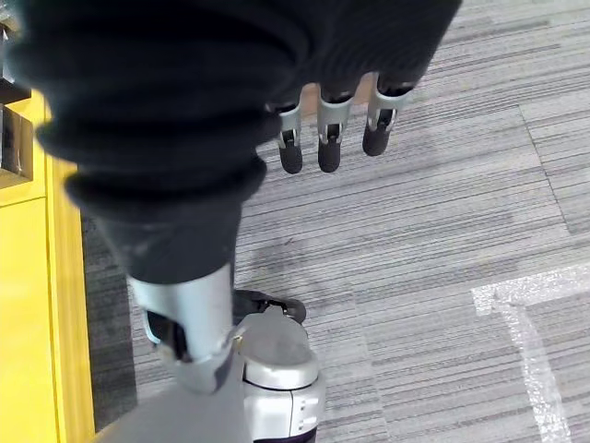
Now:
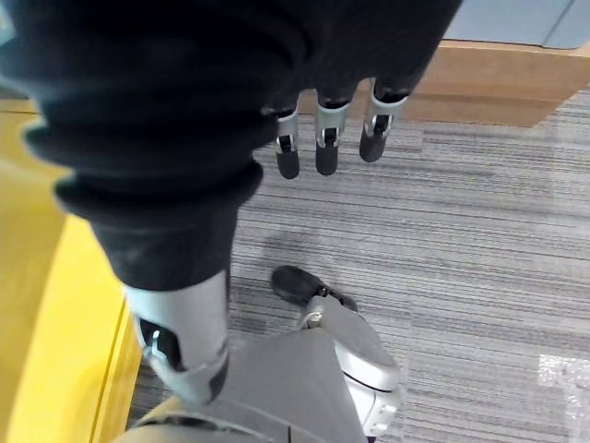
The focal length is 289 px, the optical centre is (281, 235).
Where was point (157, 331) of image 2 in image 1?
on the gripper
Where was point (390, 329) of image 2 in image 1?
[339, 315]
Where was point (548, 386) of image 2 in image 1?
[487, 314]
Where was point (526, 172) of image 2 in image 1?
[407, 135]
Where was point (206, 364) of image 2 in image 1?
on the gripper
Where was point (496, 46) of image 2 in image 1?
hidden
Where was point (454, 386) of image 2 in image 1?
[409, 344]
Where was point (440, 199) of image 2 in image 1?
[344, 183]
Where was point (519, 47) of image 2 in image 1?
hidden
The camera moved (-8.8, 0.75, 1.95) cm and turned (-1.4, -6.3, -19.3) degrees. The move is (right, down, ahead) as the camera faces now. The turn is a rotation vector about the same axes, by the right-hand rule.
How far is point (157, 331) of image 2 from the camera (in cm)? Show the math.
In image 1: it moves with the camera, so can't triangulate
Estimated depth ≈ 7.1 cm
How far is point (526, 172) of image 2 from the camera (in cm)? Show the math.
In image 1: (407, 135)
Lens distortion: small
With the camera's turn undone = (407, 135) rotated by (1.4, 6.3, 19.3) degrees = (477, 177)
Shift in x = 477 - 526 = -49 px
Pixels from centre = 477 - 281 = 196 px
Depth = (focal length · move right - pixels from centre · move ahead) / shift = (289 · (-8.8) - 196 · 1.95) / (-49) = (-2543.2 - 382.2) / (-49) = -2925.4 / (-49) = 59.7 cm
